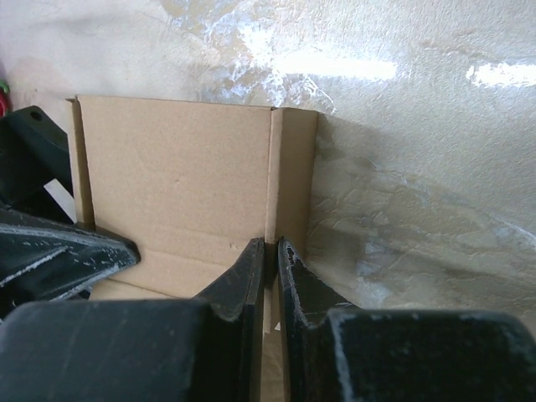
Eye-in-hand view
Operator: Side of the box located at (188, 179) with respect to the end effector: left or right?
Robot: left
